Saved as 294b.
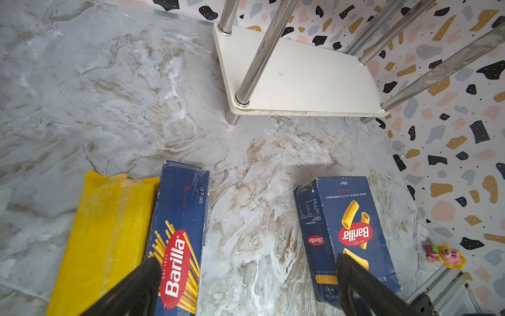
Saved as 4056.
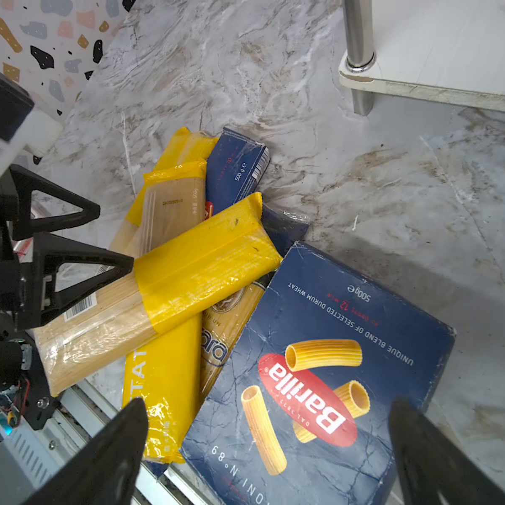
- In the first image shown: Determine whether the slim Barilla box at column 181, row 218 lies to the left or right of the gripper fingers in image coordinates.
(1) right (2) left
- 2
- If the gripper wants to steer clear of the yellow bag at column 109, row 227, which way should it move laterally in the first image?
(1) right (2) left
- 1
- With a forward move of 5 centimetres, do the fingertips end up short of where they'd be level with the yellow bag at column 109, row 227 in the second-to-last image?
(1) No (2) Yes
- 2
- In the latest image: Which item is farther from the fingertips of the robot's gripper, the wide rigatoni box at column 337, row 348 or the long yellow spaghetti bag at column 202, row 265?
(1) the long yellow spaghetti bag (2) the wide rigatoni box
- 1
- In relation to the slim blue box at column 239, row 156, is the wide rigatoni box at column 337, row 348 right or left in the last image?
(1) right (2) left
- 1
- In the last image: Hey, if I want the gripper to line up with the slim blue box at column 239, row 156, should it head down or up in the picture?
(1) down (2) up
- 2
